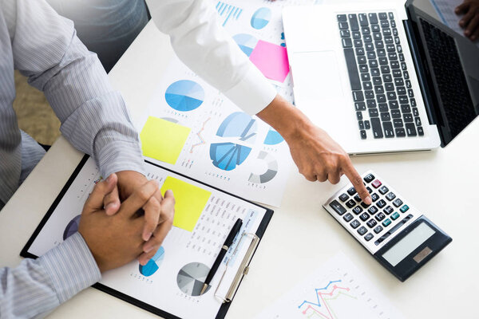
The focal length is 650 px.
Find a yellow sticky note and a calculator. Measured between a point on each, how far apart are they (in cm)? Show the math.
Yellow sticky note: at (186, 202), depth ≈ 106.8 cm
Calculator: at (388, 226), depth ≈ 103.8 cm
Difference across the image ≈ 32.7 cm
Depth difference = 106.8 − 103.8 = 3.0 cm
Straight-line distance = √(difference across the image² + depth difference²) = √(32.7² + 3.0²) = 32.8 cm
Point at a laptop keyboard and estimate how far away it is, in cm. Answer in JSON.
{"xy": [378, 77], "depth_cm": 115.7}
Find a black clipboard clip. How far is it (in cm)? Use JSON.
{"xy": [241, 268], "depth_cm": 101.7}
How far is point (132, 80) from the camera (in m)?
1.181
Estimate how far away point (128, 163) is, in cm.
105.2
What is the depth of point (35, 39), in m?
1.077
